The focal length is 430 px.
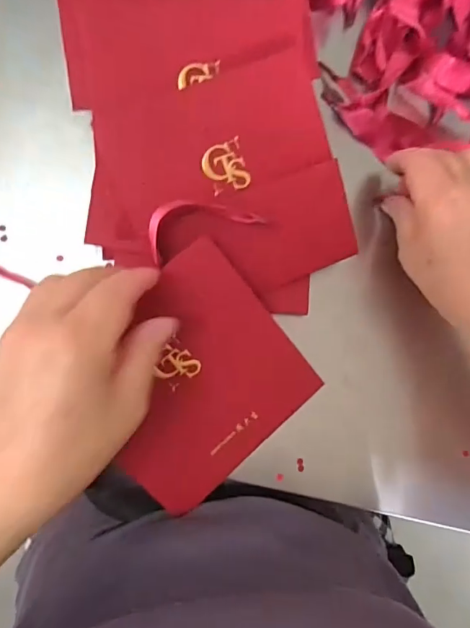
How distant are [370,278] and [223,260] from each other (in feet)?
0.483

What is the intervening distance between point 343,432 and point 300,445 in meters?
0.038

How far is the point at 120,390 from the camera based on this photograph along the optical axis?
211 mm

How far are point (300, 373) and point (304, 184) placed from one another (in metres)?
0.130

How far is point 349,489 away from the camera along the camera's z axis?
33.5cm

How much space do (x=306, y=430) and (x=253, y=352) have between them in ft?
0.296

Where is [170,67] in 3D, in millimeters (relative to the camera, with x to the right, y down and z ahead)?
(-41, -157, 277)

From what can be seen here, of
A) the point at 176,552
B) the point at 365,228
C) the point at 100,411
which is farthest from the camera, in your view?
the point at 365,228

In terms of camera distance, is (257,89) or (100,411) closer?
(100,411)

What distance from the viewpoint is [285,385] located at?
0.309 metres

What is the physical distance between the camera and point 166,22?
0.923ft

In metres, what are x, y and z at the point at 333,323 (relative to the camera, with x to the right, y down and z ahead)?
(0.081, 0.007, 0.359)

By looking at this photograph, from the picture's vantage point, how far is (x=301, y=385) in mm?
311

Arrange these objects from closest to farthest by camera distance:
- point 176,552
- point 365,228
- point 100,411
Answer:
point 100,411, point 176,552, point 365,228

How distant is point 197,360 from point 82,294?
0.101 meters

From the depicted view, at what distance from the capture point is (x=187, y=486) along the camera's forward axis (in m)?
0.298

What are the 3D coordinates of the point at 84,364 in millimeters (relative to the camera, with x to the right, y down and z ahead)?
(-68, 23, 195)

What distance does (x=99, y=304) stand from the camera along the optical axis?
20.5cm

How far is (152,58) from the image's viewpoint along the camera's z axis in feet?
0.902

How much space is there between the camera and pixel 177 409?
0.291 m

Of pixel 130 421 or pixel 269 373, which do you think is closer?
pixel 130 421

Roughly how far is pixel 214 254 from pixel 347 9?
24.0 centimetres

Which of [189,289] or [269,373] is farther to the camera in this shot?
[269,373]
